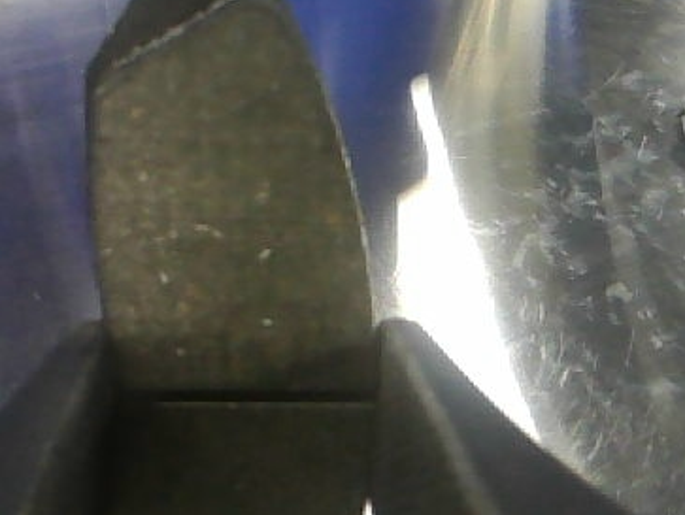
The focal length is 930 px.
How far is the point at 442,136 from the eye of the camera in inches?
18.34

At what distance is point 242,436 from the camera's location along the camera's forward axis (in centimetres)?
11.8

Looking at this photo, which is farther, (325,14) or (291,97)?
(325,14)

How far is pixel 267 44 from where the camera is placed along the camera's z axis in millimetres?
106

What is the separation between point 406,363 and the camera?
0.347 feet

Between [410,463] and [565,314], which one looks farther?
[565,314]

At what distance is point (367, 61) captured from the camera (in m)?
0.49

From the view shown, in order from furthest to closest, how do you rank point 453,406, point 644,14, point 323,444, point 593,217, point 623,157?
1. point 644,14
2. point 623,157
3. point 593,217
4. point 323,444
5. point 453,406

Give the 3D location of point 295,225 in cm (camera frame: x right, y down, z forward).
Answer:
(-0.6, -0.4, 11.2)

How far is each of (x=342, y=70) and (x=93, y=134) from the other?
15.18 inches

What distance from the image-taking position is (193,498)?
12.0cm

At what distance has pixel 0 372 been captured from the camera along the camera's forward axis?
32.9cm

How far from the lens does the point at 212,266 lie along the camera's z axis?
113 mm

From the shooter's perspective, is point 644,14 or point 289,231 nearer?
point 289,231

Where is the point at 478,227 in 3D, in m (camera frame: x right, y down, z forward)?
(0.061, -0.014, 0.430)

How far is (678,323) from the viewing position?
0.42m

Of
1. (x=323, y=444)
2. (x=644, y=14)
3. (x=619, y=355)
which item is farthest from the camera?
(x=644, y=14)

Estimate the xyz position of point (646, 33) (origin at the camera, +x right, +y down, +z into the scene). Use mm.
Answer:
(180, -134, 566)

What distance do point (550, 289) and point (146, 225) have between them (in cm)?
32.3

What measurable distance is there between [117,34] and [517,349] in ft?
0.99

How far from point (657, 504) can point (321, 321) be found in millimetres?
279

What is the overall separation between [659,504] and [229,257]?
0.946 ft

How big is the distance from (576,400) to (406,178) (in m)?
0.12
